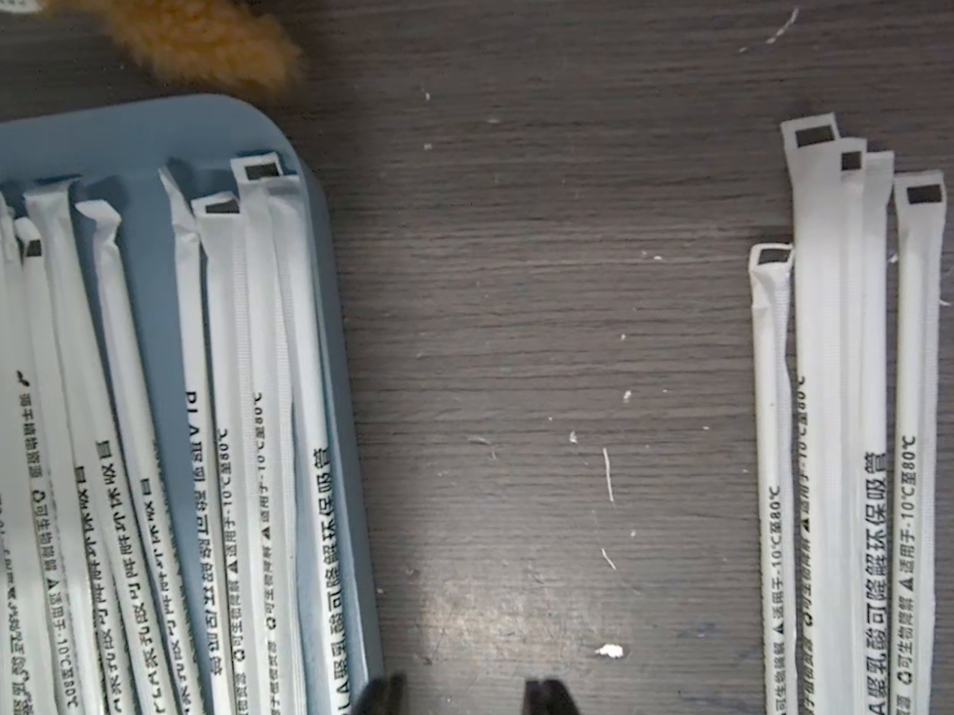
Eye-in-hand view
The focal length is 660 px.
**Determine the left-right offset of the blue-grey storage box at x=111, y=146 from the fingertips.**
Something like 0.110 metres to the left.

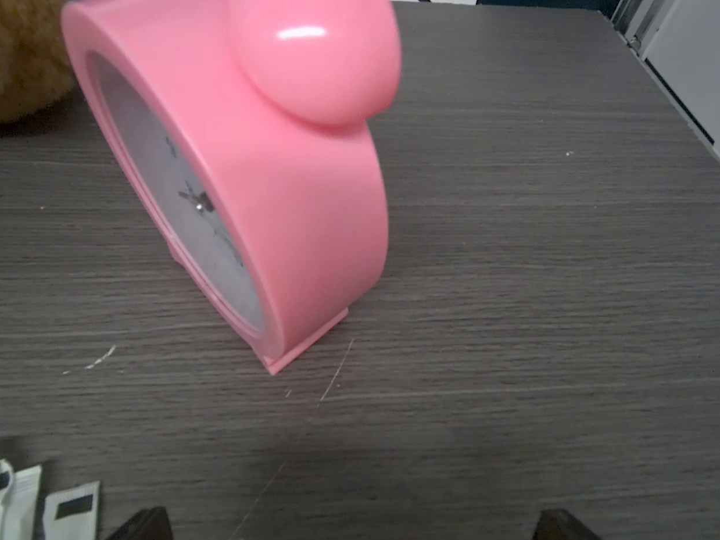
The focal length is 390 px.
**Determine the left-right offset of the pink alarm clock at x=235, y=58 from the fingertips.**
Something like 0.029 metres to the left.

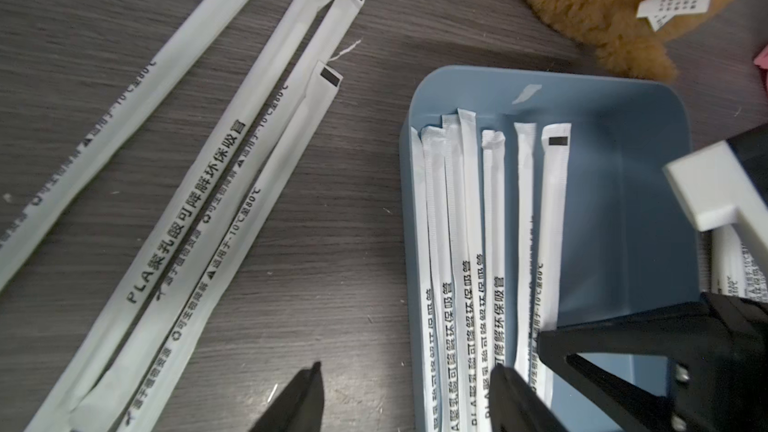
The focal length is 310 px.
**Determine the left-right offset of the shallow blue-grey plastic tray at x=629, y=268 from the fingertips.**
Something like 0.161 metres to the right.

